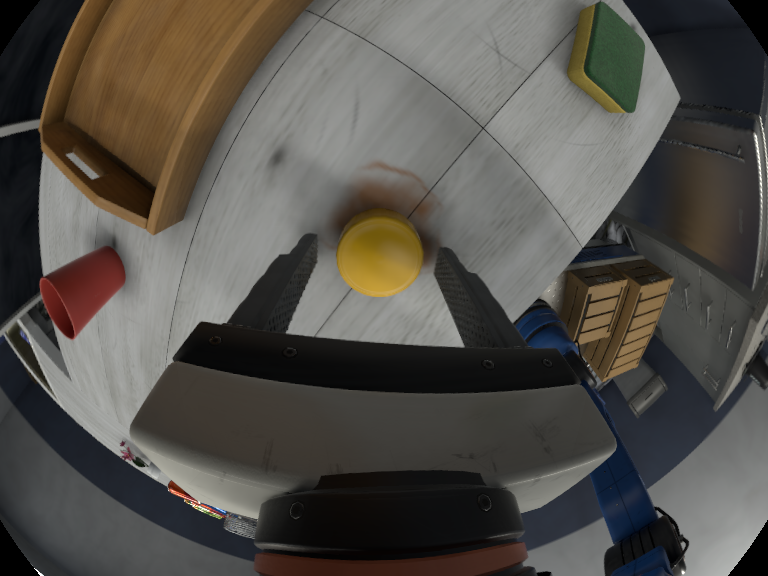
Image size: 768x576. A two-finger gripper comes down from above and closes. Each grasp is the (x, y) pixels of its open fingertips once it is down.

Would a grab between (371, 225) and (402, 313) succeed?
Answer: No

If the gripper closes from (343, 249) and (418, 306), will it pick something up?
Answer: No

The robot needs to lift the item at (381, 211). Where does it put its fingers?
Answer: [[326, 252], [433, 247]]

